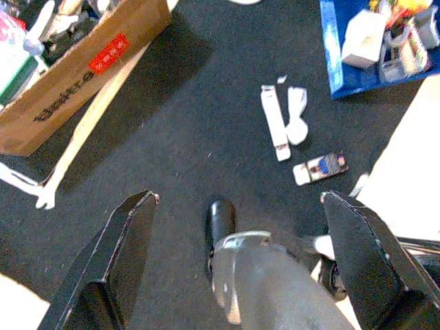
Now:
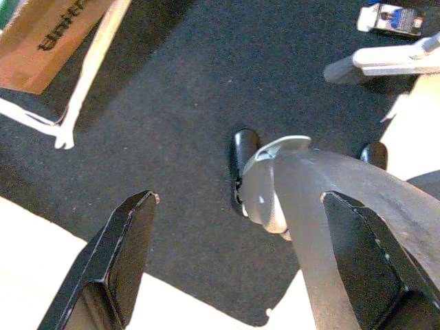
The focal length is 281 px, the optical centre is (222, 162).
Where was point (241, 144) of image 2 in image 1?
[217, 214]
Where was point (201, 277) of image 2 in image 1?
out of view
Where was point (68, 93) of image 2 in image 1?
[56, 157]
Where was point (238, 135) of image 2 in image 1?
[214, 205]
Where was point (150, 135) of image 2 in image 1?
hidden
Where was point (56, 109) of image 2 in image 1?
[42, 171]
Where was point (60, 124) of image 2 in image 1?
[43, 185]
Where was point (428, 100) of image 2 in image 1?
[387, 181]
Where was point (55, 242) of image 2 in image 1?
[19, 305]
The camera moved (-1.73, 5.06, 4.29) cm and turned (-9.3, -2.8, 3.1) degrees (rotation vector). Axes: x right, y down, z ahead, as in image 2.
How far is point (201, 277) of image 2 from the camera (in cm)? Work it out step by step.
In image 1: out of view, so can't triangulate
Depth ≈ 65.7 cm
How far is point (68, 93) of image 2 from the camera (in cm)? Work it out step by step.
In image 1: (56, 157)
Lens distortion: small
With the camera's turn undone = (56, 157) rotated by (9.3, 2.8, -3.1) degrees = (71, 120)
Disparity in y = 120 − 93 = 27 px
Pixels from centre = 120 − 162 = -42 px
Depth = (focal length × move down − pixels from centre × move ahead) ÷ disparity = (281 × 5.06 − (-42) × 4.29) ÷ 27 = (1421.86 − (-180.18)) ÷ 27 = 1602.04 ÷ 27 = 59.3 cm
